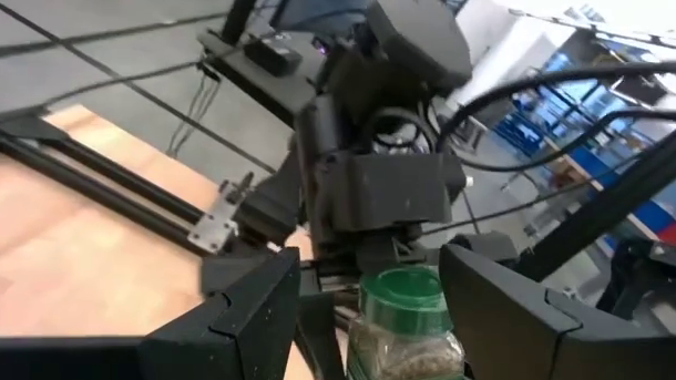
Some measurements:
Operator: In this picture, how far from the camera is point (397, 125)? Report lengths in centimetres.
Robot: It's 21.5 centimetres away.
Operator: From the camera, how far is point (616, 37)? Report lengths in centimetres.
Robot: The depth is 384.4 centimetres.
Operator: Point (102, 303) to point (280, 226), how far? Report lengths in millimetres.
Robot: Best guess: 235 millimetres.
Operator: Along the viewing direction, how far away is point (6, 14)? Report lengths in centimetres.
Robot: That's 209.2 centimetres.
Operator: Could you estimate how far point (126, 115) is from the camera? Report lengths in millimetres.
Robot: Looks like 2044 millimetres.
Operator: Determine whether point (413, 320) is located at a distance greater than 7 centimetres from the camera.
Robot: Yes
